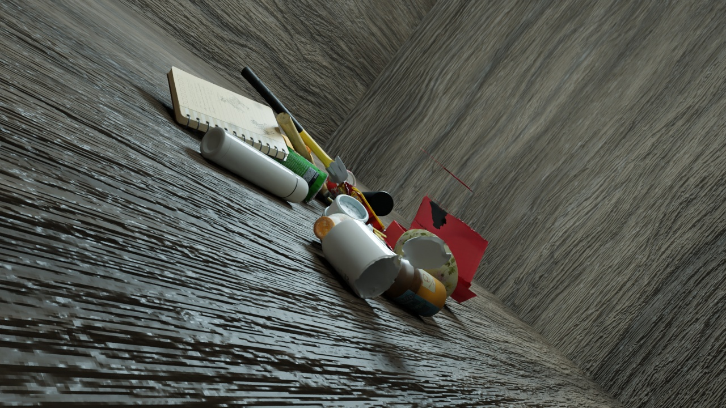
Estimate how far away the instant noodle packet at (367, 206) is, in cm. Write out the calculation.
Opposite edges: (342, 183), (384, 229)
Real size across the view ≈ 14.6 cm
Size in pixels = √((384 - 342)² + (229 - 183)²) = 62 px
Focal length ≈ 520 px
Depth = focal length · real size / size in pixels = 520 · 14.6 / 62 = 122.5 cm
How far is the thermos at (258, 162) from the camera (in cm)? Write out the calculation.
Opposite edges: (202, 137), (305, 198)
Real size across the view ≈ 20.0 cm
Size in pixels = √((305 - 202)² + (198 - 137)²) = 120 px
Depth = focal length · real size / size in pixels = 520 · 20.0 / 120 = 86.7 cm
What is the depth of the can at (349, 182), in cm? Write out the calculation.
Opposite edges: (327, 191), (355, 177)
Real size across the view ≈ 7.9 cm
Size in pixels = √((355 - 327)² + (191 - 177)²) = 31 px
Depth = focal length · real size / size in pixels = 520 · 7.9 / 31 = 132.5 cm
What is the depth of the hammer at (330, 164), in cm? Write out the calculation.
Opposite edges: (249, 67), (345, 181)
Real size across the view ≈ 32.4 cm
Size in pixels = √((345 - 249)² + (181 - 67)²) = 149 px
Depth = focal length · real size / size in pixels = 520 · 32.4 / 149 = 113.1 cm
